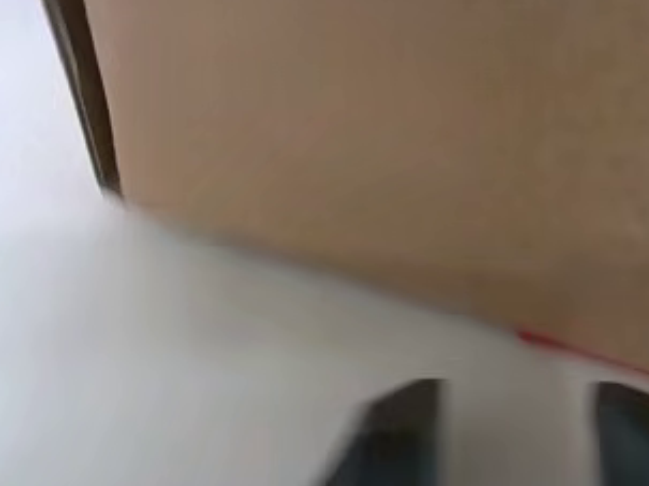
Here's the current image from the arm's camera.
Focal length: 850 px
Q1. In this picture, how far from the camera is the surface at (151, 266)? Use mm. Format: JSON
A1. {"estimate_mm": 110}

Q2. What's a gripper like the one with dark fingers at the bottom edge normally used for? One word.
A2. Grasping

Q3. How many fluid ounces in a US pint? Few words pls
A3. 16 fluid ounces

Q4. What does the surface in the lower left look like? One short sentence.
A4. It's a plain, whitish surface.

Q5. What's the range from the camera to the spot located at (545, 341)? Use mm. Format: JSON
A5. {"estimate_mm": 105}

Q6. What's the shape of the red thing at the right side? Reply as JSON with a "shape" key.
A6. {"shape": "thin strip"}

